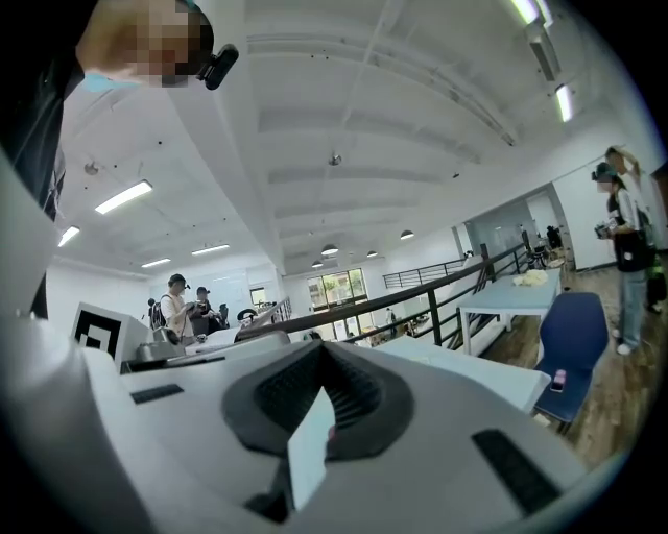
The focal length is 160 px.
1. How far off is the point at x=352, y=146 from whoever took this picture?
A. 1.64 m B. 2.54 m C. 3.95 m
B
2. How far off is the point at x=380, y=277 from whoever took this picture?
A. 7.46 m B. 15.86 m C. 33.72 m D. 71.69 m
A
3. How far off is the point at x=256, y=218 from whoever took this picture?
A. 0.90 m B. 0.45 m C. 1.82 m D. 3.67 m
C
